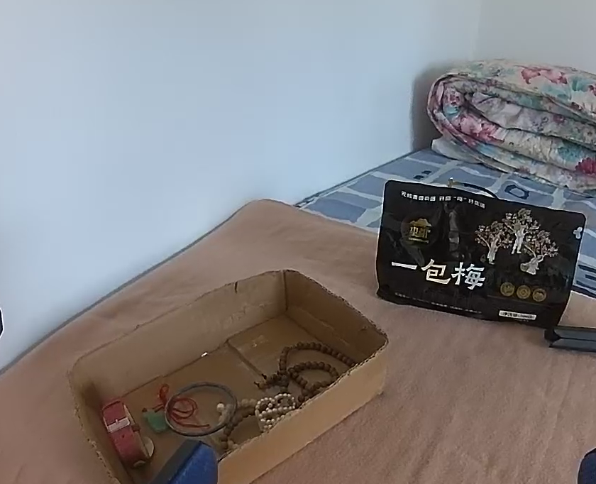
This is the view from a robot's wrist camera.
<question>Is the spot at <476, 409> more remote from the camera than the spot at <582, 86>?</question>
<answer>No</answer>
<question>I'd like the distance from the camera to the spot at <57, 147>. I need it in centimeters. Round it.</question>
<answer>47 cm</answer>
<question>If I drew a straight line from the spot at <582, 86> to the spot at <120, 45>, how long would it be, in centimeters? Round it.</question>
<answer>102 cm</answer>
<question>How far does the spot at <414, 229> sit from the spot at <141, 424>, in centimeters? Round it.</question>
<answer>36 cm</answer>
